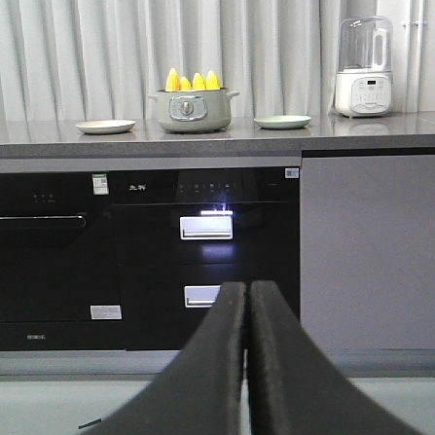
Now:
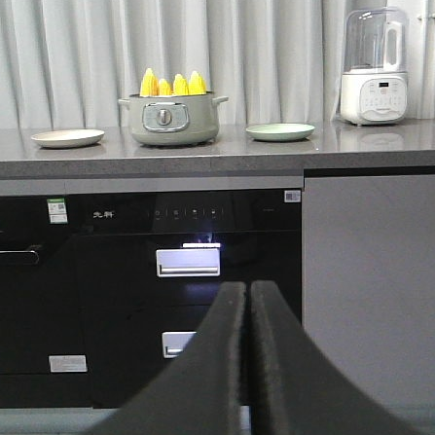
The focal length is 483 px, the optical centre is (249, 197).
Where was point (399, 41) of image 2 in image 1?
[385, 45]
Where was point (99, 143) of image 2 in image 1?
[130, 131]
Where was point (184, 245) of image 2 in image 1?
[202, 213]
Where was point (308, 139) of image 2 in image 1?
[306, 128]
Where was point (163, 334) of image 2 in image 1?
[185, 287]
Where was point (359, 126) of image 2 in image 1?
[351, 118]
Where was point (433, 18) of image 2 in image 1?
[416, 25]
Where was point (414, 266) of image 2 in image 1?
[391, 231]
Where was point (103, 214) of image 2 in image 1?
[137, 187]
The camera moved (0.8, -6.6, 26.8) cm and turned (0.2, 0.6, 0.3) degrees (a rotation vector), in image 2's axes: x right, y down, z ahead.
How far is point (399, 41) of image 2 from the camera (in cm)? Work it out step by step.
Match in image 1: (385, 45)
Lens distortion: small
Corrected for the turn = (385, 45) rotated by (-0.2, -0.6, -0.3) degrees = (379, 47)
Disparity in x = 379 - 399 = -20 px
Pixels from centre = 379 - 249 = 130 px
Depth = (focal length × move right - pixels from centre × move ahead) / disparity = (483 × 0.8 - 130 × 26.8) / (-20) = (386.4 - 3484) / (-20) = -3097.6 / (-20) = 154.9 cm
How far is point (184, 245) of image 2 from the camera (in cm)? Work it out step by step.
Match in image 1: (202, 213)
Lens distortion: small
Corrected for the turn = (202, 213) rotated by (-0.2, -0.6, -0.3) degrees = (197, 215)
Disparity in y = 215 - 245 = -30 px
Pixels from centre = 215 - 197 = 18 px
Depth = (focal length × move down - pixels from centre × move ahead) / disparity = (483 × (-6.6) - 18 × 26.8) / (-30) = (-3187.8 - 482.4) / (-30) = -3670.2 / (-30) = 122.3 cm
